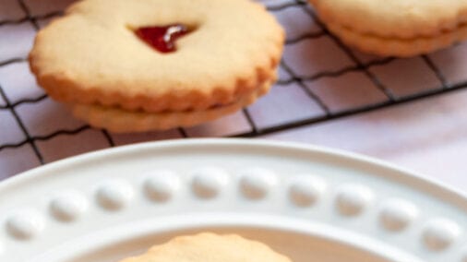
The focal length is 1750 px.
the bottom cookie layer seen at column 160, row 118 depth from viewpoint	0.47 metres
